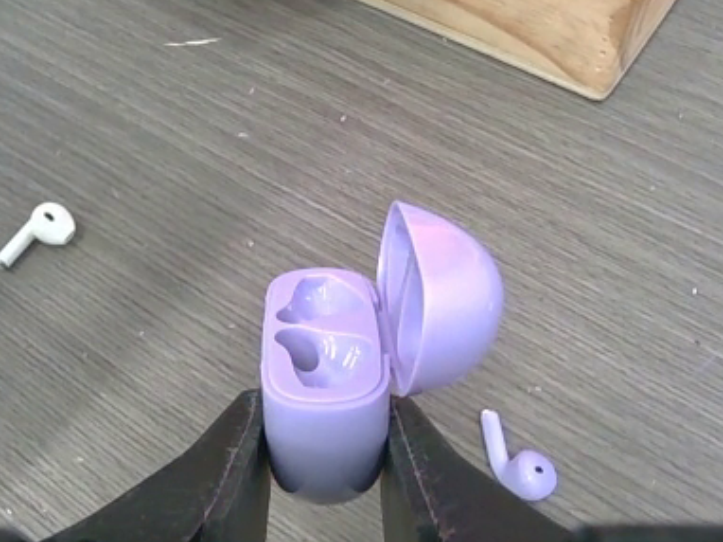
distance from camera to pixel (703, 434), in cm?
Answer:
About 24.2 cm from the camera.
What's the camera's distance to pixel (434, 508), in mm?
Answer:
85 mm or so.
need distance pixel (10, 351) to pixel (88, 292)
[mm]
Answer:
Around 34 mm, point to point.
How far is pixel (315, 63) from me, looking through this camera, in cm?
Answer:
Somewhere near 33.2 cm.
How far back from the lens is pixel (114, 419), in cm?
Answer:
Close to 24.8 cm.
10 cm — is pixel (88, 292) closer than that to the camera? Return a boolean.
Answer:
false
